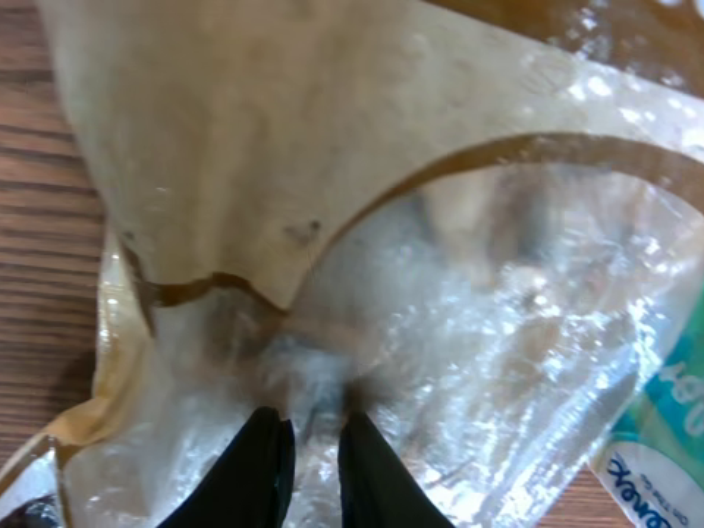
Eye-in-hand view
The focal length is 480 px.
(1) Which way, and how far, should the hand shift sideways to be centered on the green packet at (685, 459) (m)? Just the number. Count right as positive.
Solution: 0.085
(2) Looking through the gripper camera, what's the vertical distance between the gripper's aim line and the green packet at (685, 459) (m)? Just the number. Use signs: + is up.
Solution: -0.013
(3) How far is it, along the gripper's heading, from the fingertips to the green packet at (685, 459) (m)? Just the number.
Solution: 0.005
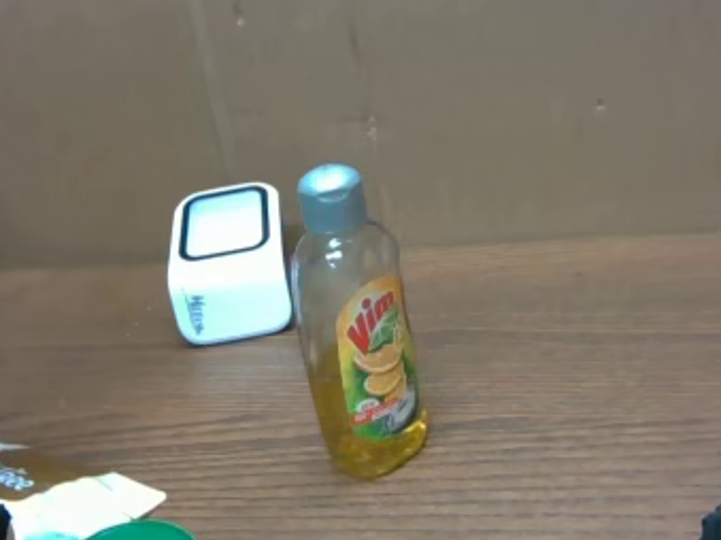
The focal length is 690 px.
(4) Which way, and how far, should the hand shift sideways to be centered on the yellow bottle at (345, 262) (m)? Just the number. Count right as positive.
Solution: -0.013
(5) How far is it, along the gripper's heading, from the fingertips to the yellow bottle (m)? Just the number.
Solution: 0.232
